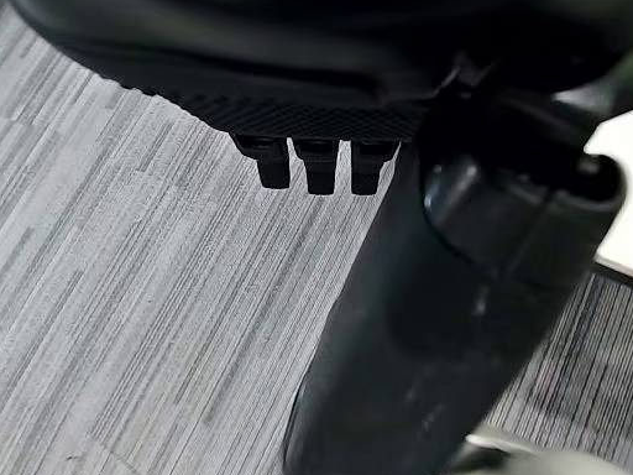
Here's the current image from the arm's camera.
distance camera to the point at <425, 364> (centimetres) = 6.8
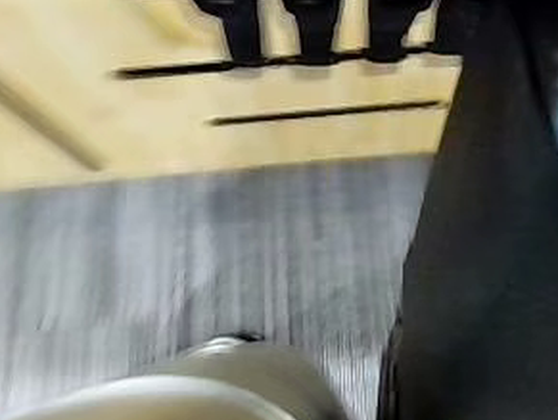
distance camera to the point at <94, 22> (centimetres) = 33.0
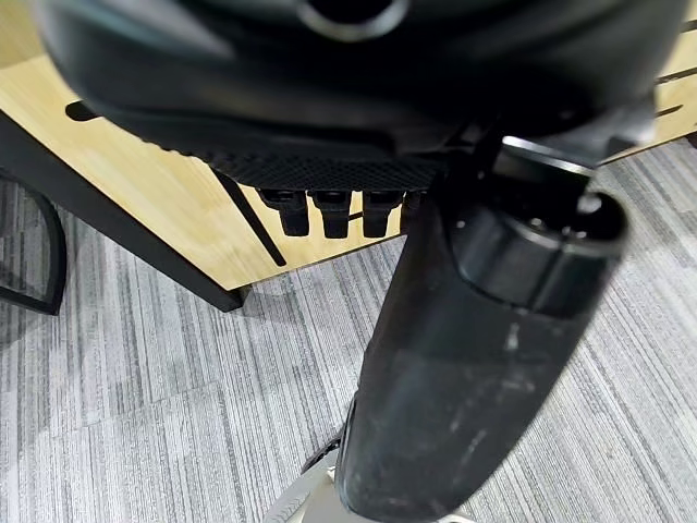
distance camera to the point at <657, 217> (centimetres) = 70.9
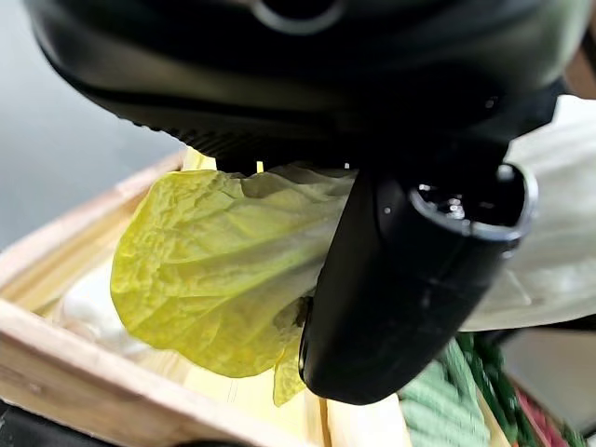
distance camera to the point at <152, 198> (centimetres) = 10.2
